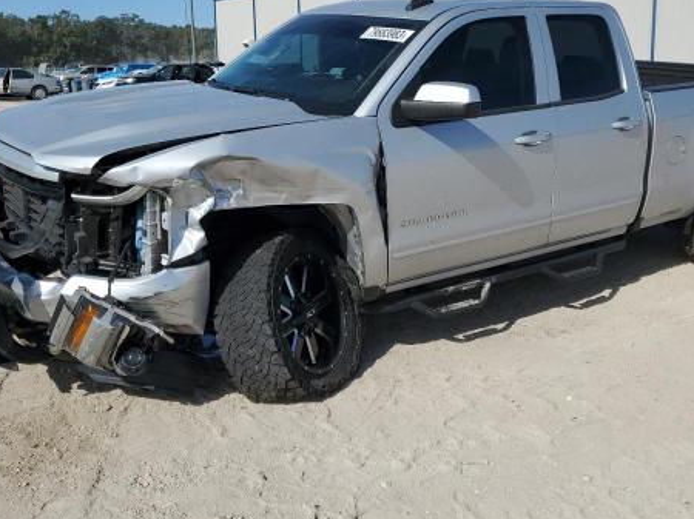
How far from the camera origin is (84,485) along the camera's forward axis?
3564mm

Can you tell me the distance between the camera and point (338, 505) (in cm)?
339

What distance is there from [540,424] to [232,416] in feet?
4.79

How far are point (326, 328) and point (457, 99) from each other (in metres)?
1.32

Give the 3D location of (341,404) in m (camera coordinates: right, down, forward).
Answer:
(-0.03, 0.71, 4.25)

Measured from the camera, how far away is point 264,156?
3813 mm

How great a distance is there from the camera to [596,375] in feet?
15.0

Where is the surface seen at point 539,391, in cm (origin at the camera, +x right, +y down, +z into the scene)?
(98, 67, 435)

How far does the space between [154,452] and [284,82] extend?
210cm

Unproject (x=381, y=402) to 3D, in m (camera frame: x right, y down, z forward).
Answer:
(0.17, 0.71, 4.25)

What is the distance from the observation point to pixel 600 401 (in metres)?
4.26

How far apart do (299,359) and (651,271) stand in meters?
3.49

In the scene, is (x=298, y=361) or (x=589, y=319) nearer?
(x=298, y=361)

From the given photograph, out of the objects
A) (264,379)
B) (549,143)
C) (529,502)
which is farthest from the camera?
(549,143)

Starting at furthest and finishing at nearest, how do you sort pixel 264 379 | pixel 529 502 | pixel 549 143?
pixel 549 143 → pixel 264 379 → pixel 529 502

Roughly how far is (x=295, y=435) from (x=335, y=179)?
1.20 m

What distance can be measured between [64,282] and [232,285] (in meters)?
0.74

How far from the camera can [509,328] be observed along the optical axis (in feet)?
17.2

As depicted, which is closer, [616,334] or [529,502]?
[529,502]

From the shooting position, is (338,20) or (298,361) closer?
(298,361)

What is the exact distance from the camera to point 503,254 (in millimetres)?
4984

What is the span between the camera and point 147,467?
3695 mm

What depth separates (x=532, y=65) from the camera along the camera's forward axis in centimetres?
494
